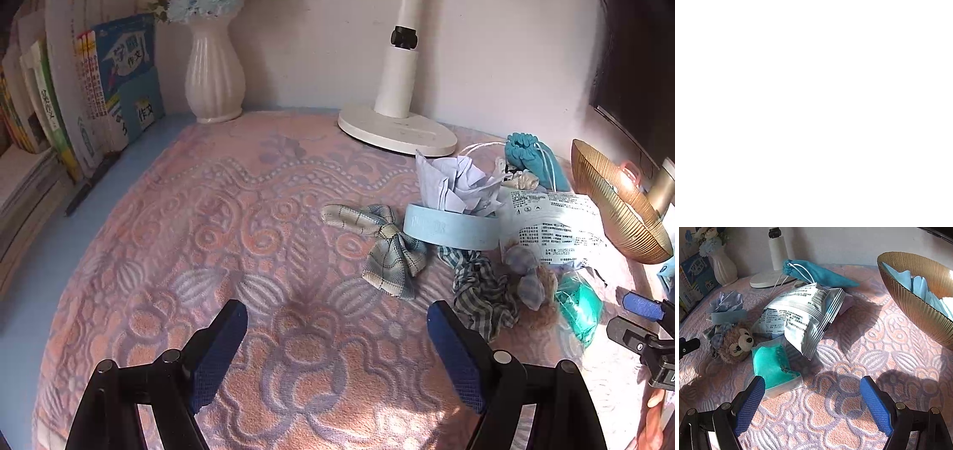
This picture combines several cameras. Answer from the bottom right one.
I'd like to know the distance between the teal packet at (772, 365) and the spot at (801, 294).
3.3 in.
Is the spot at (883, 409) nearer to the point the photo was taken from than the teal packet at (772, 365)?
Yes.
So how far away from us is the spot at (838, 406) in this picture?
4.7 in.
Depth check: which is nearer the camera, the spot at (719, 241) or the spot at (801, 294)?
The spot at (801, 294).
